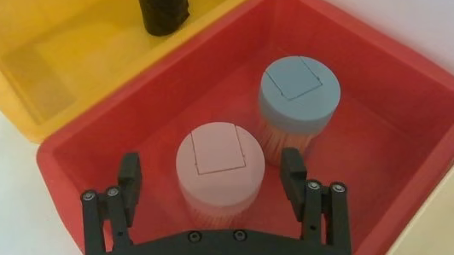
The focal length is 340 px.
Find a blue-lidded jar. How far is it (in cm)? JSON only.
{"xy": [299, 93], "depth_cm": 20.7}
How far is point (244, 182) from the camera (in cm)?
18.4
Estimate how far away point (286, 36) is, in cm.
31.5
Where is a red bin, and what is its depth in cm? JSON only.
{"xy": [400, 111], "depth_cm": 26.4}
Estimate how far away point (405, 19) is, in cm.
26.1
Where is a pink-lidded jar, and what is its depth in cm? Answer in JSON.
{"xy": [221, 150], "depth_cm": 19.4}
